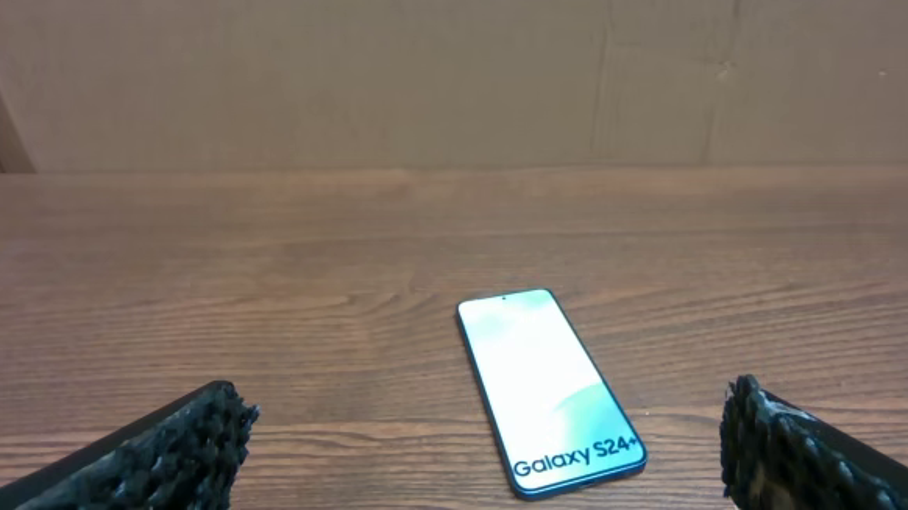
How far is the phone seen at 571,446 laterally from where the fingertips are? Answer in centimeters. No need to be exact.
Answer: 4 centimeters to the right
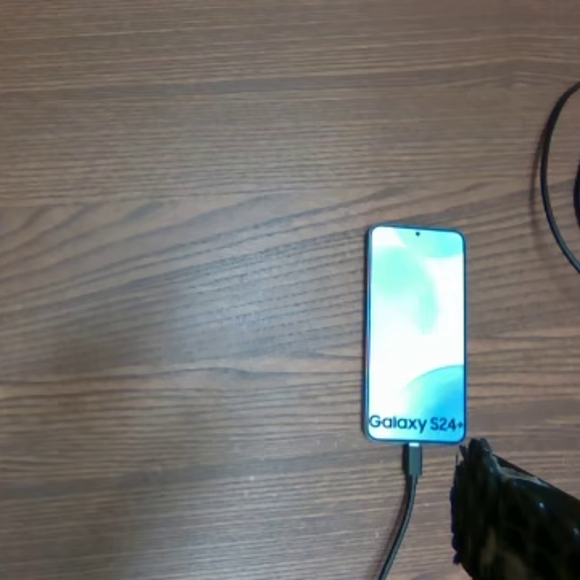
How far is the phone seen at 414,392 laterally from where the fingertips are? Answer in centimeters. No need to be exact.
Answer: 15 centimeters to the right
